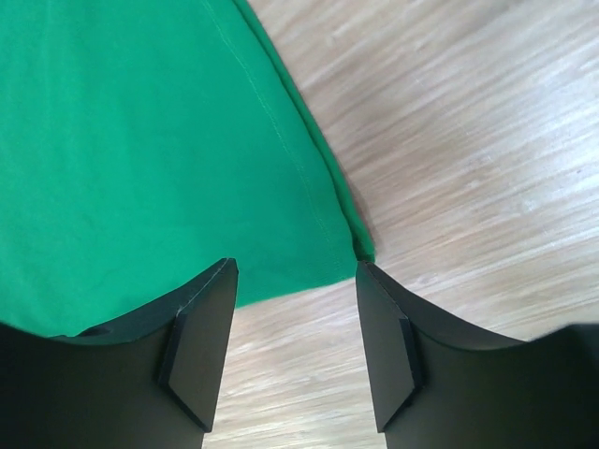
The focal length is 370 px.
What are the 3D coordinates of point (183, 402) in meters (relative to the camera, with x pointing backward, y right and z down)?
(-0.084, -0.027, 0.041)

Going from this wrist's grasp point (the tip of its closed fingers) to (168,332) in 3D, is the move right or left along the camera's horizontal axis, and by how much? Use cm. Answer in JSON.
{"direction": "left", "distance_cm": 2.5}

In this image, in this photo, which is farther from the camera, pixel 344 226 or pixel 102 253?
pixel 102 253

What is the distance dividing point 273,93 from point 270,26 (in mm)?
34

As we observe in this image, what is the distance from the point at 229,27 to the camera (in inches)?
7.85

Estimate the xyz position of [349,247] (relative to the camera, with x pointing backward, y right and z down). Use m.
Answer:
(-0.211, 0.028, 0.013)

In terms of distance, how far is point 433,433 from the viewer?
0.230ft

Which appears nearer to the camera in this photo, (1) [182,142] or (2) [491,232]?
(2) [491,232]

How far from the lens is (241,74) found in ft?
0.67

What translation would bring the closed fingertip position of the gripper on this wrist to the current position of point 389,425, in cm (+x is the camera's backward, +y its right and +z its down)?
(5.7, 2.5, 3.3)

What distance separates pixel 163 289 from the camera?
0.907 feet

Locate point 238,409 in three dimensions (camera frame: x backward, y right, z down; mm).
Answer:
(-287, -49, 146)

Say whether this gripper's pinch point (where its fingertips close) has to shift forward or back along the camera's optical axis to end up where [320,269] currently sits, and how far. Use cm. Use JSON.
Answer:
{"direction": "forward", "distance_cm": 7.3}

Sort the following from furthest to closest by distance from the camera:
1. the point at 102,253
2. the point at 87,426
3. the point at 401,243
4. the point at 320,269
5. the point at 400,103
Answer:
1. the point at 102,253
2. the point at 320,269
3. the point at 401,243
4. the point at 400,103
5. the point at 87,426

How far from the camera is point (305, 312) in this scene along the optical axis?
23.7 cm

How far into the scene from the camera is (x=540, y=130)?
0.16m

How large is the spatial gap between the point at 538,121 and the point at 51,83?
305 millimetres

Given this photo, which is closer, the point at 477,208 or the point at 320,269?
the point at 477,208

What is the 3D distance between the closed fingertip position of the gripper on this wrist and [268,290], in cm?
9.7

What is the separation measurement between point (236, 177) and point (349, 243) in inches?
3.15

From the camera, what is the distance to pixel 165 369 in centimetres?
7.3

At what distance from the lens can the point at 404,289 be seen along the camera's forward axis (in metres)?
0.11

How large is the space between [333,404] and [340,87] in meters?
0.20

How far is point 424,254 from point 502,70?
9.6 cm

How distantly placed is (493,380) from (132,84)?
25.4 cm

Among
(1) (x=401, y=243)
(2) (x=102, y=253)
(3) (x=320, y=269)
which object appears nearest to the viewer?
(1) (x=401, y=243)

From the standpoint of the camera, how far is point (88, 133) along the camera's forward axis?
10.19 inches
